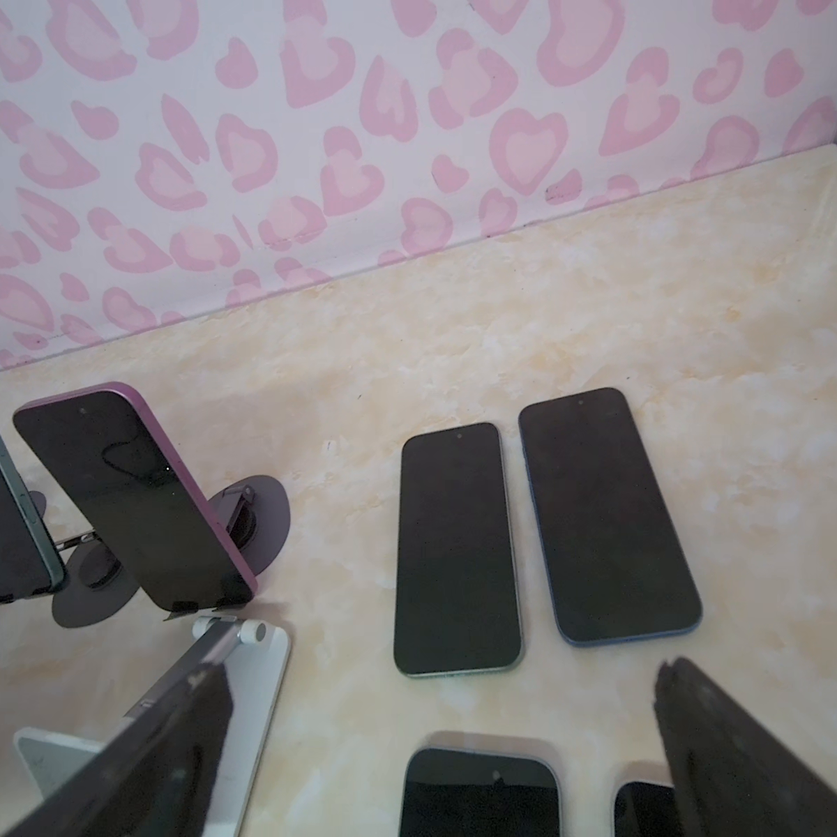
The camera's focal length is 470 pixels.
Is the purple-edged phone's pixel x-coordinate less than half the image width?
yes
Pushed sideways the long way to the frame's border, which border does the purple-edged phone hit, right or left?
right
